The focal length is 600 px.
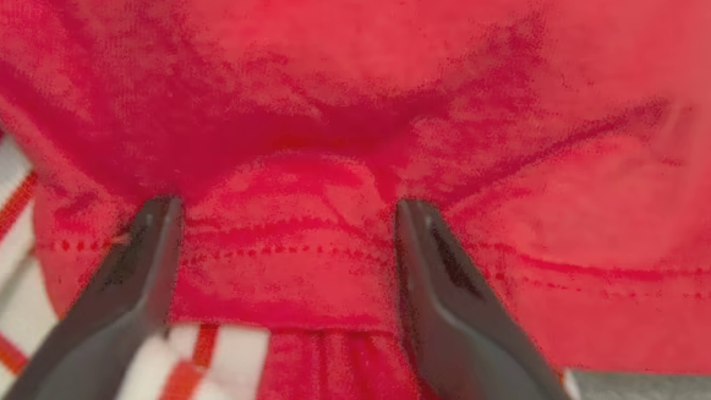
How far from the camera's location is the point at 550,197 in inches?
4.13

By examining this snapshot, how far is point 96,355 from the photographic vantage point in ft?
0.233

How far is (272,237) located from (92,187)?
3.1 centimetres

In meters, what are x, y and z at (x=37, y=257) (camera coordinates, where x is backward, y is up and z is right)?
(-0.097, -0.010, -0.055)

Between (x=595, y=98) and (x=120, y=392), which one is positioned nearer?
(x=120, y=392)

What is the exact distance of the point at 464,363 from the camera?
0.258 ft

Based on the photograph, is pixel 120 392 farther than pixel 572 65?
No

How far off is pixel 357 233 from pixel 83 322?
45 mm

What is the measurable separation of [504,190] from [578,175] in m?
0.012

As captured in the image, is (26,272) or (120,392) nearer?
(120,392)

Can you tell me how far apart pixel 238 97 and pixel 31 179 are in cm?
3.9

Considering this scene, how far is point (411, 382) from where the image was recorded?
9.2cm

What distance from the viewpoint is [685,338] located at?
4.16 inches

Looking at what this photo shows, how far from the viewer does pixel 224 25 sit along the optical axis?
0.273 feet

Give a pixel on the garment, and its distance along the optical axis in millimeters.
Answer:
[345,9], 89 millimeters

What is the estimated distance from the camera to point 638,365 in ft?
0.341

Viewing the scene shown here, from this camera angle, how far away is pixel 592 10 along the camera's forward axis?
0.322ft

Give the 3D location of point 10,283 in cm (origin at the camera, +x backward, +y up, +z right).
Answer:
(-9.6, -1.4, -5.9)
